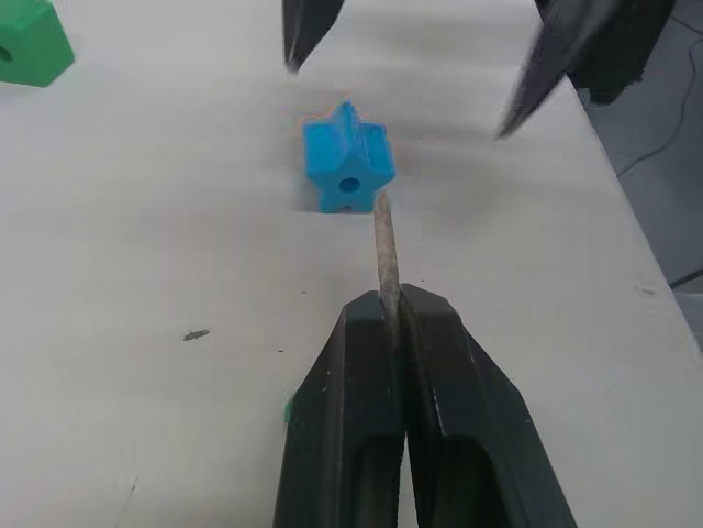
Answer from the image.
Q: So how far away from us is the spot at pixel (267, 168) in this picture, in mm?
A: 179mm
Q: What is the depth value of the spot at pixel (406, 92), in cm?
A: 21.6cm
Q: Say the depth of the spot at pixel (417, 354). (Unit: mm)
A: 71mm
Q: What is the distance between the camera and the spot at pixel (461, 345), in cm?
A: 7.1cm
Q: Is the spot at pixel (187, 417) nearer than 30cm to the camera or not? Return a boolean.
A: true
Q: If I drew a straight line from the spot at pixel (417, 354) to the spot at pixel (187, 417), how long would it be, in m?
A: 0.075m
